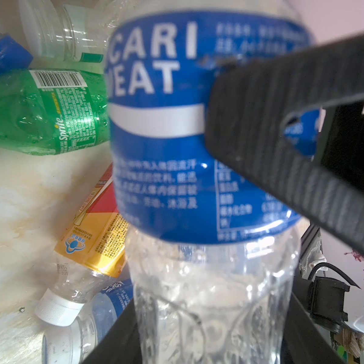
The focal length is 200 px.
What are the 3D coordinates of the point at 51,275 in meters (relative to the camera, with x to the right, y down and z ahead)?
(-0.115, 0.078, 0.205)

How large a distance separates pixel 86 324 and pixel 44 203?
0.340ft

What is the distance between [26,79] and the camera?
0.149m

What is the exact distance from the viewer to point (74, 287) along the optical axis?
17.7 centimetres

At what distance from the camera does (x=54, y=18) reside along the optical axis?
168mm

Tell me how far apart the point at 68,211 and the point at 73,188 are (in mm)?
22

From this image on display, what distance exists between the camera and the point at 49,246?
8.05 inches

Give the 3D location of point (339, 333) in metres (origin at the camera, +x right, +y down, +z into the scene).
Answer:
(0.294, 0.265, 0.352)

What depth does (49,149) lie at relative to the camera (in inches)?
6.57

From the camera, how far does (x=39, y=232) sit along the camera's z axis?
19.9 centimetres

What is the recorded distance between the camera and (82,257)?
0.563 feet

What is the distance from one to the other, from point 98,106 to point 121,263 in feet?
0.415

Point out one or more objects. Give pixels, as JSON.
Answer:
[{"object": "clear plastic bottle", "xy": [199, 158]}]

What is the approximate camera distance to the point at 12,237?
0.619 feet

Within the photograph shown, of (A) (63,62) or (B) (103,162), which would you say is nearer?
(A) (63,62)

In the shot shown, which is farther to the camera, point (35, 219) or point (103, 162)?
point (103, 162)

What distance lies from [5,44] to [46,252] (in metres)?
0.155

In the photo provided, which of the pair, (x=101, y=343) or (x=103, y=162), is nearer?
(x=101, y=343)
